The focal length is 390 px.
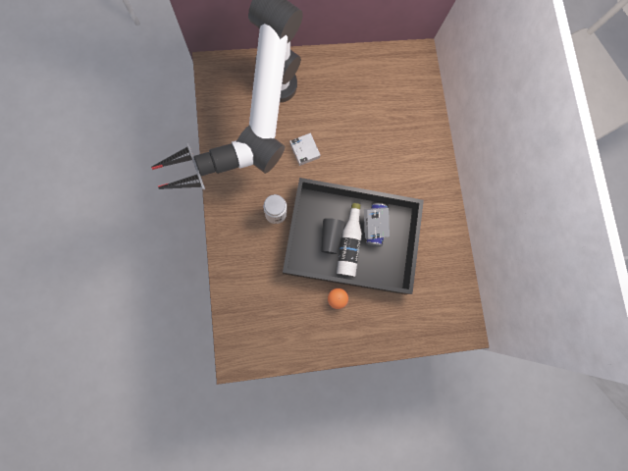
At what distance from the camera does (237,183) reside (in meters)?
1.289

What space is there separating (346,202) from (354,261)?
0.208 m

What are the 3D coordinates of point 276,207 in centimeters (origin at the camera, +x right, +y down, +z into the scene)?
(-11.1, -8.2, 115.6)

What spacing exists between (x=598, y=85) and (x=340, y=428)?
1824 mm

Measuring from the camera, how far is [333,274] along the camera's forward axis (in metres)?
1.260

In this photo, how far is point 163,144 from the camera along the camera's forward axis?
1914 mm

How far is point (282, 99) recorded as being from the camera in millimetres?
1323

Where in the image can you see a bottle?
(350, 244)

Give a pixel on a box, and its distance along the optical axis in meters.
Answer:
(304,149), 1.296 meters

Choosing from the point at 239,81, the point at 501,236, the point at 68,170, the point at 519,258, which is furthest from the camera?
the point at 68,170

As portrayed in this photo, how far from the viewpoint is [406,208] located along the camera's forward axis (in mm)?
1316

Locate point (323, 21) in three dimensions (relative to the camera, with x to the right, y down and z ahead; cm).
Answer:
(3.0, -69.5, 127.5)

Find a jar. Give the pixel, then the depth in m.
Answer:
(275, 209), 1.155 m

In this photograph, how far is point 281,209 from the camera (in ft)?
3.793

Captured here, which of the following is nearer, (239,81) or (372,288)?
(372,288)

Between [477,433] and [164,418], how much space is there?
140.7 centimetres

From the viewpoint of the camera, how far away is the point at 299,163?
4.229ft

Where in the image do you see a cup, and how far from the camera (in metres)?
(332, 235), 1.215 metres

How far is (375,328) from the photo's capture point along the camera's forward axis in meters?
1.246

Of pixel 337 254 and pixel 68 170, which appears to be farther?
pixel 68 170

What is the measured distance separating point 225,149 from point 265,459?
1.382 meters
